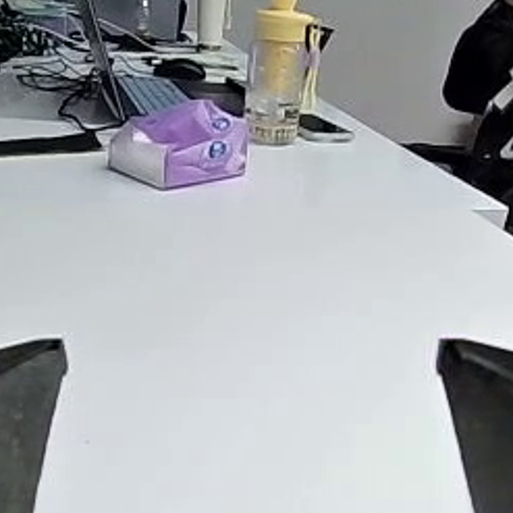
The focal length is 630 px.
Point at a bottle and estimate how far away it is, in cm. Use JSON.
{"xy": [277, 65], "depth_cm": 76.5}
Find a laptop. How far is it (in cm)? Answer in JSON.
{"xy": [133, 100], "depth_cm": 88.9}
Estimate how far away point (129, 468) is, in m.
0.278
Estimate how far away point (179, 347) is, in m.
0.364
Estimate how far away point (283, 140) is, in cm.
80.2
